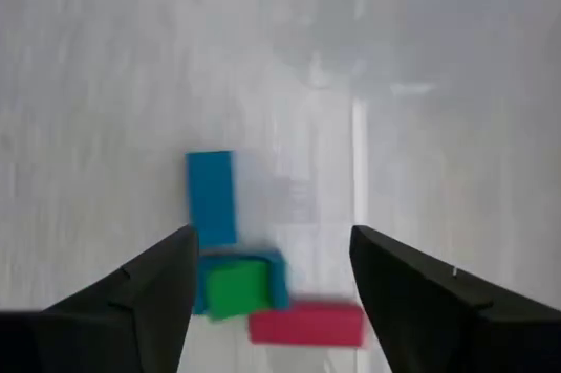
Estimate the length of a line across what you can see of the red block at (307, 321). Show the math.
True size ≈ 2.9 cm
Endpoints: (307, 345), (308, 299)
Size in the image = sqrt((308 - 307)^2 + (345 - 299)^2) = 46 px
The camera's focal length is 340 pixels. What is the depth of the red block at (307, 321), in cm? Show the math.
Depth = focal length * true size / size in the image = 340 * 2.9 / 46 = 21.4 cm
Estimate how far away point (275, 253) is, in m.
0.233
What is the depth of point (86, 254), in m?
0.231
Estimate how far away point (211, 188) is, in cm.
21.5
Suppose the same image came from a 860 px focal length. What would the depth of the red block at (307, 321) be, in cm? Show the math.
Depth = focal length * true size / size in the image = 860 * 2.9 / 46 = 54.2 cm
